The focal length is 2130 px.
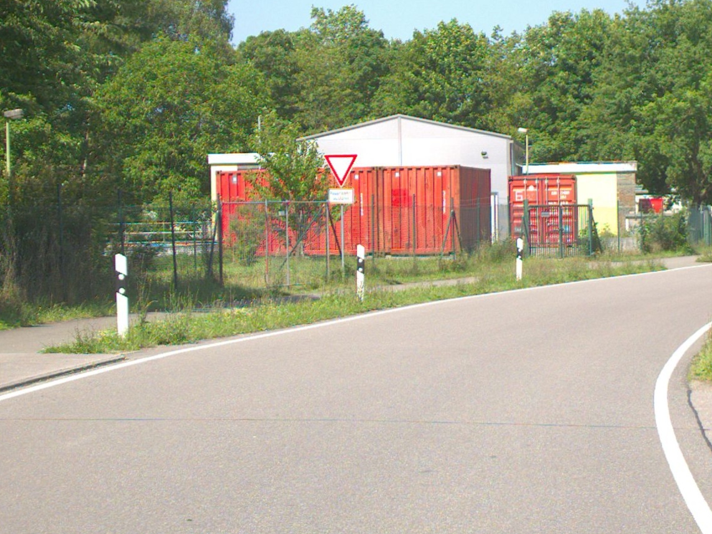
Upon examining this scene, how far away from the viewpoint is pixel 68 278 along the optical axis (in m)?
33.4

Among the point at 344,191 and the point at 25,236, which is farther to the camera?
the point at 344,191

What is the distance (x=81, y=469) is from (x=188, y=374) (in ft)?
25.3

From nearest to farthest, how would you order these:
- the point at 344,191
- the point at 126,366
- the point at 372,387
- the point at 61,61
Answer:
the point at 372,387 < the point at 126,366 < the point at 61,61 < the point at 344,191

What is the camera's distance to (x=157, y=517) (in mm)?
10778

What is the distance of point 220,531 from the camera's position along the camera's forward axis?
33.7 feet

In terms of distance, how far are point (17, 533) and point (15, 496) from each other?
1.39 metres

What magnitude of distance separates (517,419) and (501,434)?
1.08 meters

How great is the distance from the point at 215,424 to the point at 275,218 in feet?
119

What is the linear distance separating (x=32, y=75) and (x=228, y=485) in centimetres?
2186

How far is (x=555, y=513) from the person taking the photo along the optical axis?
437 inches

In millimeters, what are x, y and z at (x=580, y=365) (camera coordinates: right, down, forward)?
(2424, 1059, 23014)

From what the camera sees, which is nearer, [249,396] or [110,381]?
[249,396]

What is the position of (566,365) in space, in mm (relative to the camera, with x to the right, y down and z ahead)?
(2257, 1051, 22851)

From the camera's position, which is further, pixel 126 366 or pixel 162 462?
pixel 126 366

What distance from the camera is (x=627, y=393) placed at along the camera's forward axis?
64.1 feet

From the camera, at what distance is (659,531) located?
10.6 meters

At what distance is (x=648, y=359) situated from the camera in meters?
24.4

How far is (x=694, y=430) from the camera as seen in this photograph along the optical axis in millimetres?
15769

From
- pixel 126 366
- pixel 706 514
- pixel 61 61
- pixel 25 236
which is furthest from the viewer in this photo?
pixel 25 236

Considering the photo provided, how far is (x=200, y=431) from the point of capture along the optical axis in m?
15.0

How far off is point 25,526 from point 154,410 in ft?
20.6

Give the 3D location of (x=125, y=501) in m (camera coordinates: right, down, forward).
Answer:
(-1.21, 1.23, 11.30)
